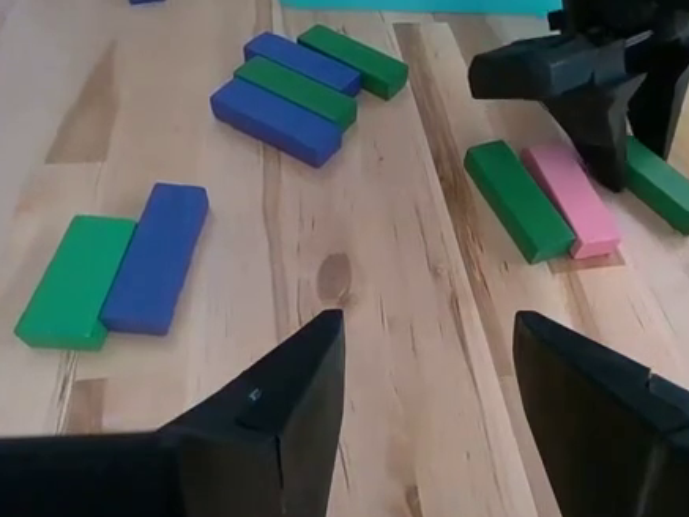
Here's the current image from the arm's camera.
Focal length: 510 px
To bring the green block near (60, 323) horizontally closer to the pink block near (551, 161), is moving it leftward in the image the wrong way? yes
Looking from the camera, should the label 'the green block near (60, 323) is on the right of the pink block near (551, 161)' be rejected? yes
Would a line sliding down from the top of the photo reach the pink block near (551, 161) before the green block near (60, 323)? yes
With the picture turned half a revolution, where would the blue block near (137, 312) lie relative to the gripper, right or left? right
